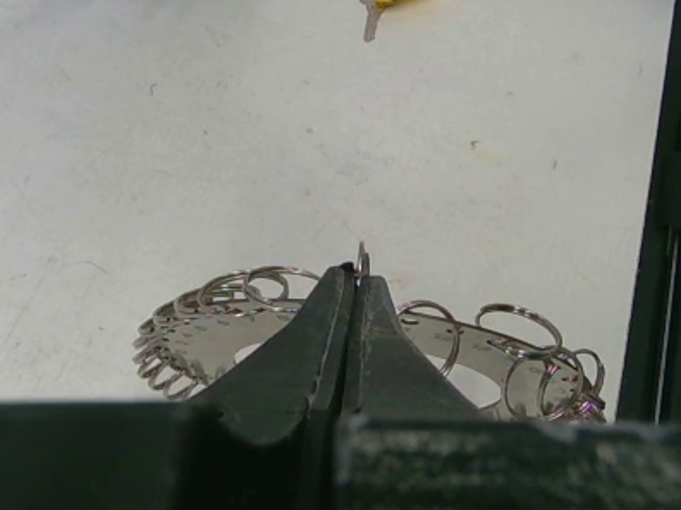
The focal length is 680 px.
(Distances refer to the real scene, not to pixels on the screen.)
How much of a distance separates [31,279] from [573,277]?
300 mm

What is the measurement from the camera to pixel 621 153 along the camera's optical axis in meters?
0.399

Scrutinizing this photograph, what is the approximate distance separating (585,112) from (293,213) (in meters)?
0.194

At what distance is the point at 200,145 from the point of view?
417mm

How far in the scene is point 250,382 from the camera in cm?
8.7

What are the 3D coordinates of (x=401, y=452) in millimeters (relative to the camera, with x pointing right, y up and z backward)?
(3, -9, -33)

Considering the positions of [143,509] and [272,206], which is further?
[272,206]

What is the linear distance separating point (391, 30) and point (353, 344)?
384 millimetres

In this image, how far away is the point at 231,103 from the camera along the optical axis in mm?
429

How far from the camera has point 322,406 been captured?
0.261ft

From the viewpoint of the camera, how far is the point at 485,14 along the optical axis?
0.450m

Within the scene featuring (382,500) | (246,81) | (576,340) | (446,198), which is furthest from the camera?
(246,81)

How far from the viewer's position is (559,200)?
388mm

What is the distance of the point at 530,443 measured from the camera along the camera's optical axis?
3.3 centimetres

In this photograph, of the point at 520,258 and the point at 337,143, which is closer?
the point at 520,258

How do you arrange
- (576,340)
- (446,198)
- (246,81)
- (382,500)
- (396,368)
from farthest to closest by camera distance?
(246,81)
(446,198)
(576,340)
(396,368)
(382,500)

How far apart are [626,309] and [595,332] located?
2.3cm

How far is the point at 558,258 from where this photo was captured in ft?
1.223

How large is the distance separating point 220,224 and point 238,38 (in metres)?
0.141

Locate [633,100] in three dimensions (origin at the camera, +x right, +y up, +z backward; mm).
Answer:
(187, 98, -415)

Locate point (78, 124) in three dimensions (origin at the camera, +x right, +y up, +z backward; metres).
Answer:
(-0.164, 0.082, -0.429)

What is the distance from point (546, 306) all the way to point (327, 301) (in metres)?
0.265
